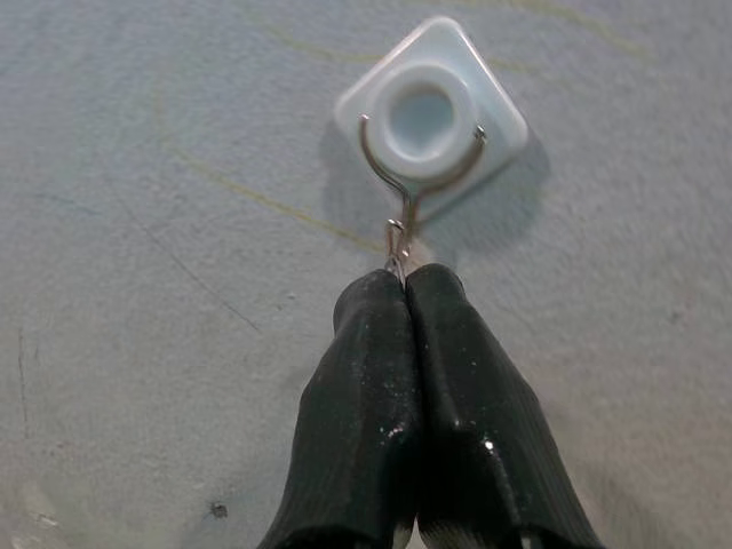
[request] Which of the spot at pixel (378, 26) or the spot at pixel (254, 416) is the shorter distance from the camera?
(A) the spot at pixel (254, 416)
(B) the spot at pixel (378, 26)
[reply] (B)
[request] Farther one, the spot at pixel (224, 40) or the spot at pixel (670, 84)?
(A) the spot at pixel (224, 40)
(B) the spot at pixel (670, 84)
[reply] (A)
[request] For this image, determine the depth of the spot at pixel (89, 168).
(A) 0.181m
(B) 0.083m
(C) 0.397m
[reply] (A)
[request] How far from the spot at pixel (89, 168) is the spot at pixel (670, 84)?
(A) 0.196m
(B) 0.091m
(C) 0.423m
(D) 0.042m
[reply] (A)
